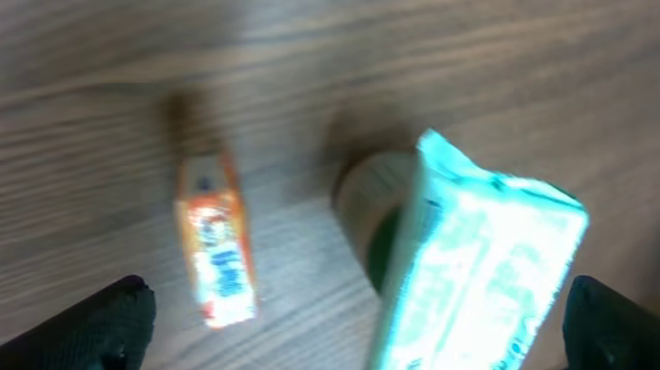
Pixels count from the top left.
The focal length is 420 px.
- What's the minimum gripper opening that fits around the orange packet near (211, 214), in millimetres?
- That'd be about 28 millimetres.
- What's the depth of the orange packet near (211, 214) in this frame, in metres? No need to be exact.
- Estimated at 0.18 metres.
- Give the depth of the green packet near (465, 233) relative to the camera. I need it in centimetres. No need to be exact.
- I'd estimate 15 centimetres.
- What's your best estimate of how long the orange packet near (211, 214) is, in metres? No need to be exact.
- My estimate is 0.09 metres.
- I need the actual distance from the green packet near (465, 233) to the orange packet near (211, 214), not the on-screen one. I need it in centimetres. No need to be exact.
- Straight line: 11 centimetres.
